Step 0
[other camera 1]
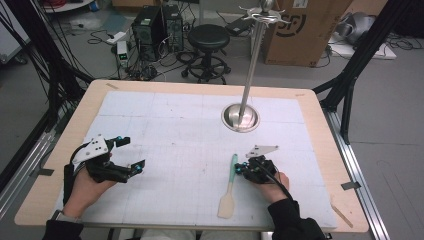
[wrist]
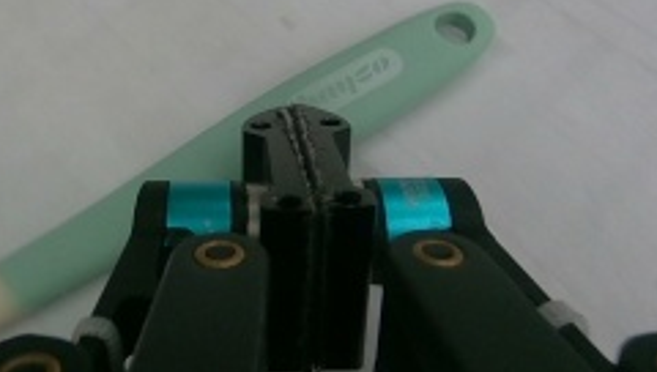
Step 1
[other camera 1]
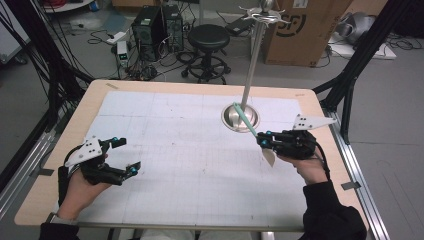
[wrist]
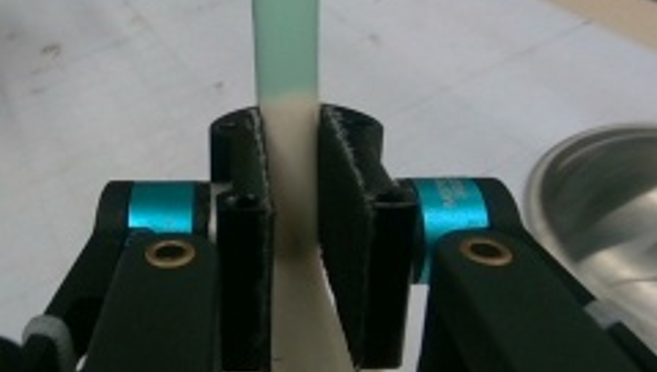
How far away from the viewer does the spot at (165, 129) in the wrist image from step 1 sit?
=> 369 mm.
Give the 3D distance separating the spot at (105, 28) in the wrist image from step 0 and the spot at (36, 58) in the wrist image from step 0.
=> 16 mm.
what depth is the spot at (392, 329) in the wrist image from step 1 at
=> 83 mm.
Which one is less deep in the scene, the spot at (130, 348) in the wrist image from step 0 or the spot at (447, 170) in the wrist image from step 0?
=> The spot at (130, 348) in the wrist image from step 0.
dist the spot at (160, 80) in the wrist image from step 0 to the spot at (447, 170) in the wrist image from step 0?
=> 59 mm.
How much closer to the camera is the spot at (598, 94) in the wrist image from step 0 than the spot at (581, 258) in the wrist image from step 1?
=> 168 mm.
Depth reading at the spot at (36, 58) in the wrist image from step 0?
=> 120 mm.
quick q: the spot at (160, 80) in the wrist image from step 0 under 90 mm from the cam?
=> No.
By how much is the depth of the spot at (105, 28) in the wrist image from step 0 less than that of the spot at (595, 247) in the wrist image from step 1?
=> 172 mm.
